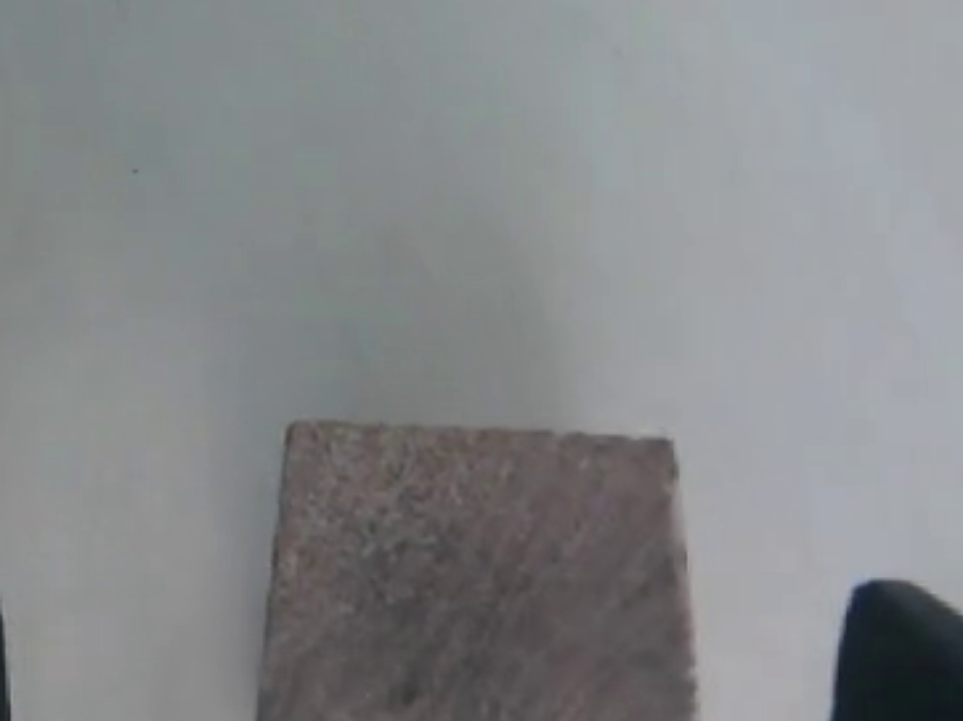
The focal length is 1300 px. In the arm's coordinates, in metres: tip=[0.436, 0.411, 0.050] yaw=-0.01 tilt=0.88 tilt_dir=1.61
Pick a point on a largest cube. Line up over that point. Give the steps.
Largest cube: pixel (478, 711)
Spot straight below the gripper: (419, 718)
Gap right in the picture ≈ 0.007 m
Gap up in the picture ≈ 0.000 m
Picture right, in the arm's axes = (cos(yaw), sin(yaw)) = (cos(-0.01), sin(-0.01)) = (1.000, -0.010)
Picture up, in the arm's axes = (-sin(yaw), cos(yaw)) = (0.010, 1.000)
Move = gap right * picture right + gap up * picture up = 0.007 * (1.000, -0.010) + 0.000 * (0.010, 1.000) = (0.007, 0.000) m
Goal = tip + move = (0.436, 0.411) + (0.007, 0.000) = (0.443, 0.411) m
Distance to move = sqrt(0.007^2 + 0.000^2) = 0.007 m
Lined up before moving (within 0.02 m)? 0.007 < 0.02, so yes
